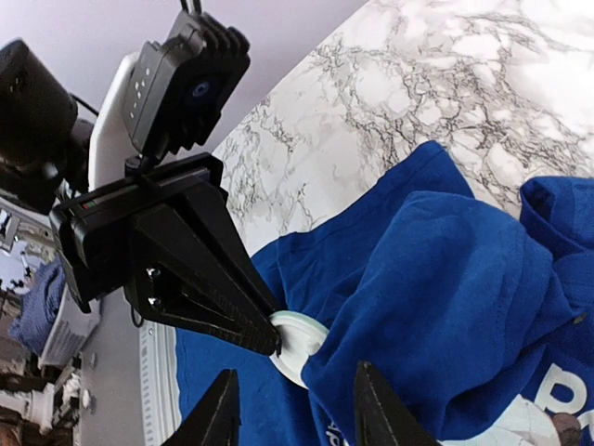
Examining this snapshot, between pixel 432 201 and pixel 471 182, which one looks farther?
pixel 471 182

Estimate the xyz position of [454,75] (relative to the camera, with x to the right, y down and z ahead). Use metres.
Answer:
(0.156, -0.137, 0.254)

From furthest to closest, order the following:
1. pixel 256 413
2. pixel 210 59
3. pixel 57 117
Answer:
pixel 256 413, pixel 57 117, pixel 210 59

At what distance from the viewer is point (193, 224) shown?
0.468 feet

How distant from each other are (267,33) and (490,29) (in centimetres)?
37.8

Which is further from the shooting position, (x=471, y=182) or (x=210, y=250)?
(x=471, y=182)

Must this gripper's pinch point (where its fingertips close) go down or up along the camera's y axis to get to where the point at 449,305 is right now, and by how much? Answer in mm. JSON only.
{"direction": "up", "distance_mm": 21}

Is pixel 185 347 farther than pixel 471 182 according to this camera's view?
Yes

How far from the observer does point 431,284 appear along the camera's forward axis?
11.1cm

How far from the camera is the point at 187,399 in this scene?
307 millimetres

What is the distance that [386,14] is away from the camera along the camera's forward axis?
1.226ft

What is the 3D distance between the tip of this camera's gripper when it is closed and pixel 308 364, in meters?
0.02

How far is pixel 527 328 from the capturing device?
97 mm

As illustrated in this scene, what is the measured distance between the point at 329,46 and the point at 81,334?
2.622 ft

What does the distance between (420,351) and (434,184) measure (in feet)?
0.50

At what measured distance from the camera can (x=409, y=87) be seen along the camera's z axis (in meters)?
0.29

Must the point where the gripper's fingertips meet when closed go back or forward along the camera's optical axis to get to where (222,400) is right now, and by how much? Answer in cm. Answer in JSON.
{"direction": "back", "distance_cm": 2.1}

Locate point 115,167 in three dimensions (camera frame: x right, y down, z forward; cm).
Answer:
(-8.1, -2.5, 13.2)

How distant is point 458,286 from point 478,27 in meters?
0.30

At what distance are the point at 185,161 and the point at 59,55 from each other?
49.5cm

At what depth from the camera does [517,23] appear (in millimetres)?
219

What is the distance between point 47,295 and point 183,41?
720 mm

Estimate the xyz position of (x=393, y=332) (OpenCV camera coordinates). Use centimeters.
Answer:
(3.8, 4.0, 10.7)

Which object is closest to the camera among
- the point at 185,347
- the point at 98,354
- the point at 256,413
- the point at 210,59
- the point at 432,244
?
the point at 210,59

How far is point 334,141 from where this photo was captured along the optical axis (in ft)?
1.09

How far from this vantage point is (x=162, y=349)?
0.39 m

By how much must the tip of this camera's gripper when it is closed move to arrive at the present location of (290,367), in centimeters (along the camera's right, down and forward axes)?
(-0.1, 1.3, 3.8)
